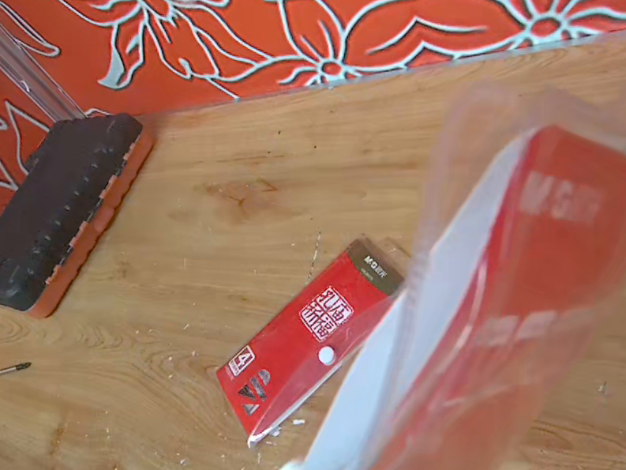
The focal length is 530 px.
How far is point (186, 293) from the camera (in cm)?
53.8
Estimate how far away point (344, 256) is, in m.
0.457
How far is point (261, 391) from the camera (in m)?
0.424
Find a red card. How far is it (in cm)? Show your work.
Pixel: (313, 334)
Edge pixels: (234, 412), (389, 262)
Span in pixels = √((389 − 234)² + (412 − 262)²) = 216 px
True span ≈ 16.9 cm
Distance from the camera = focal length × true span / span in pixels = 530 × 16.9 / 216 = 41.5 cm
